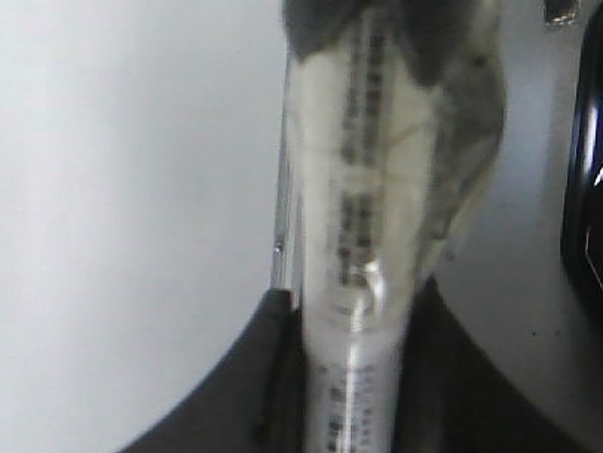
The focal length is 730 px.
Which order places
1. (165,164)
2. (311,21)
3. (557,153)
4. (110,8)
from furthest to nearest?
(557,153), (165,164), (110,8), (311,21)

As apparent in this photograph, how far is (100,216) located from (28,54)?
0.206 ft

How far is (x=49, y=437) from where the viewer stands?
10.88 inches

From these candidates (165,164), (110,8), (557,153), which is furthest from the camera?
(557,153)

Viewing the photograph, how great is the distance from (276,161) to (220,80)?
0.159 ft

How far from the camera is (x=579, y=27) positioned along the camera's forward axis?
908mm

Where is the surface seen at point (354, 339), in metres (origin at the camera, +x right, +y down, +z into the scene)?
(0.007, 0.014, 0.093)

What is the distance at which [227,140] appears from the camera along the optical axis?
312 millimetres

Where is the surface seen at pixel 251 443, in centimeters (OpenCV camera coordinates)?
(-0.5, 2.2, 7.7)

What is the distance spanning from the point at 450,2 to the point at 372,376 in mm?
48

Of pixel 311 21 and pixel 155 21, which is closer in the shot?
pixel 311 21

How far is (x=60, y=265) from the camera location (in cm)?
27.1

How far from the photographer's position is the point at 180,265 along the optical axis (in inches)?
12.02

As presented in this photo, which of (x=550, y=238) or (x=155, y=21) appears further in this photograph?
(x=550, y=238)

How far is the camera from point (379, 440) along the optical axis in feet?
0.331

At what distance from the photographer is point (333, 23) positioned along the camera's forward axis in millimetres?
74

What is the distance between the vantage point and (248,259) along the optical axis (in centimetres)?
33.1

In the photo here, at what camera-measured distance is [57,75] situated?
0.258 meters

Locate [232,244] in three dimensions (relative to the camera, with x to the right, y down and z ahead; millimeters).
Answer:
(-30, 8, 323)

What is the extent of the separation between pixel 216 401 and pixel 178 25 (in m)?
0.226

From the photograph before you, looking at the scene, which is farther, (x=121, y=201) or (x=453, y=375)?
(x=121, y=201)

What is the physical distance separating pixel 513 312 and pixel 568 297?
7.4 centimetres

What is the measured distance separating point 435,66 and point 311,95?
0.046 ft
